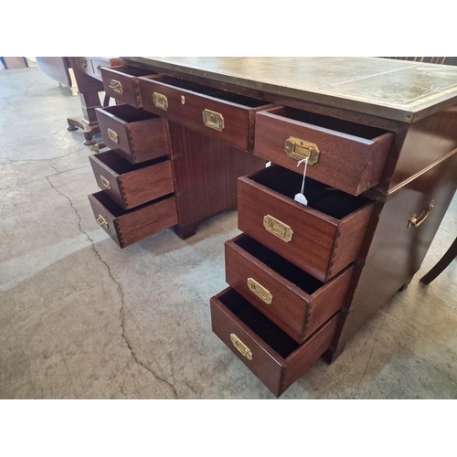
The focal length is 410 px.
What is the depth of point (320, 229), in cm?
104.5
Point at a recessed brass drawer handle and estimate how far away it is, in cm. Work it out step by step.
Location: (302, 150)
Edge pixels: (285, 143), (318, 157)
Apparent size = √((318 - 285)² + (157 - 143)²) = 36 px
Real size ≈ 9.1 cm
Distance = focal length · real size / apparent size = 410 · 9.1 / 36 = 103.6 cm
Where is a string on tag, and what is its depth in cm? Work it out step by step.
Location: (302, 194)
Edge pixels: (302, 204), (306, 157)
Apparent size = √((306 - 302)² + (204 - 157)²) = 47 px
Real size ≈ 12.5 cm
Distance = focal length · real size / apparent size = 410 · 12.5 / 47 = 109.0 cm
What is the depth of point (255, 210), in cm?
121.1
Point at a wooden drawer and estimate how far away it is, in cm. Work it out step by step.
Location: (333, 144)
Edge pixels: (256, 128), (384, 163)
Apparent size = √((384 - 256)² + (163 - 128)²) = 133 px
Real size ≈ 32.4 cm
Distance = focal length · real size / apparent size = 410 · 32.4 / 133 = 99.9 cm
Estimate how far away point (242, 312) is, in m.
1.451
